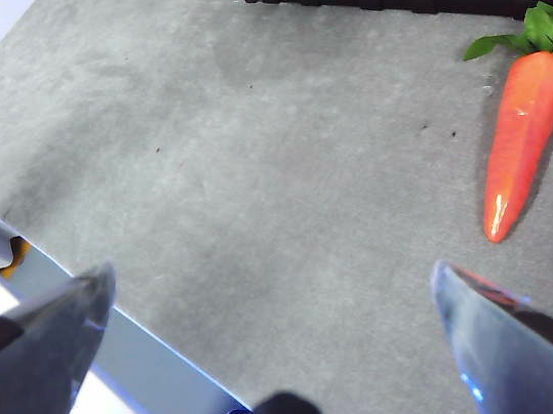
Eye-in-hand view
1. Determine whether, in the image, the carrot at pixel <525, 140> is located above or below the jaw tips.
Above.
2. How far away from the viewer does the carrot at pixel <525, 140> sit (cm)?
Approx. 31.4 cm.
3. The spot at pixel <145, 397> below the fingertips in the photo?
Yes.
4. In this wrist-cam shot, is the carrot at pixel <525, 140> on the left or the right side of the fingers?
Right.
